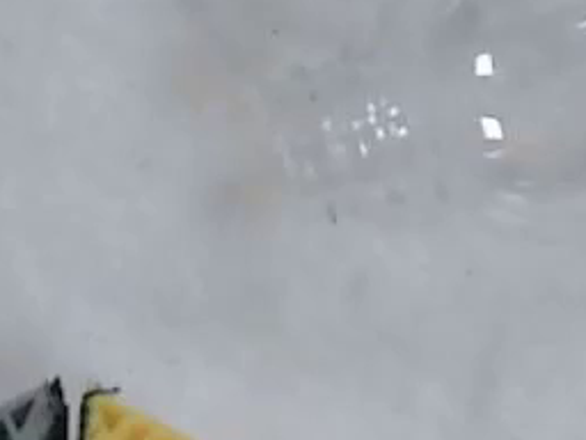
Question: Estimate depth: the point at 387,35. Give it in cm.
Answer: 15

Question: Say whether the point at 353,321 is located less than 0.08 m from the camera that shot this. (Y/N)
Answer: N

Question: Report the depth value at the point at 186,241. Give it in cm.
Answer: 14

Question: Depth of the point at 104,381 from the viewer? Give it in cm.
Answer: 14

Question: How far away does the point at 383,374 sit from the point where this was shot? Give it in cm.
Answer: 14

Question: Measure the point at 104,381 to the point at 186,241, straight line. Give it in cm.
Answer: 2

